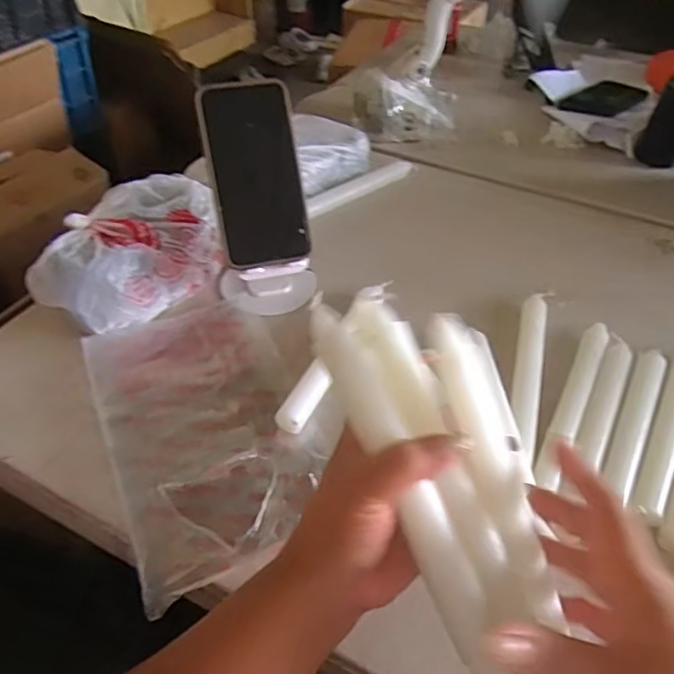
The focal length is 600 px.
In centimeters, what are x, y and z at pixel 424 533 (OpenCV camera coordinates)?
(4.3, 9.8, 29.8)

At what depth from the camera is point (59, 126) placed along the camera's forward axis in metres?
1.944

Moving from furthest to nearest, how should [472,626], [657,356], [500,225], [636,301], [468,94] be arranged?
[468,94] → [500,225] → [636,301] → [657,356] → [472,626]

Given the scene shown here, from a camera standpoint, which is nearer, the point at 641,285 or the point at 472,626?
the point at 472,626

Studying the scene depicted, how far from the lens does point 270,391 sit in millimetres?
522

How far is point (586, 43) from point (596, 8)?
6.5cm

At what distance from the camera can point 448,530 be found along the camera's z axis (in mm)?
295

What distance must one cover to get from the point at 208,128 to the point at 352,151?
27.1 centimetres

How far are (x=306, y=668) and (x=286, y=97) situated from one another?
0.458 meters

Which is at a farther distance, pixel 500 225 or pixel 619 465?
pixel 500 225

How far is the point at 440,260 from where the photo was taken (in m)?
0.662

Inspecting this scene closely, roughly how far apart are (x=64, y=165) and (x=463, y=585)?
1624mm

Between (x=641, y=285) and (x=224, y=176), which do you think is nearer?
(x=224, y=176)

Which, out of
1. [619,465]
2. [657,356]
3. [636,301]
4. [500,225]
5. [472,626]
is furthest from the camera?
[500,225]

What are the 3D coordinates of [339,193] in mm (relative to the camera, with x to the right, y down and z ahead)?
(3, -181, 754)

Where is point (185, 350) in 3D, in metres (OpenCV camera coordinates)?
(-0.139, 0.012, 0.547)

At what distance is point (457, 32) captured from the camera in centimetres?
118.6

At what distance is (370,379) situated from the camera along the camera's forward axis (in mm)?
306

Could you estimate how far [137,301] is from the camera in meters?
0.552

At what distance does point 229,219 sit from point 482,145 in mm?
477

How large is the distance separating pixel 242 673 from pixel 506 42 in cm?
121.1

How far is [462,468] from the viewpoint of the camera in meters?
0.301

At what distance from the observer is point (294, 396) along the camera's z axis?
19.05 inches
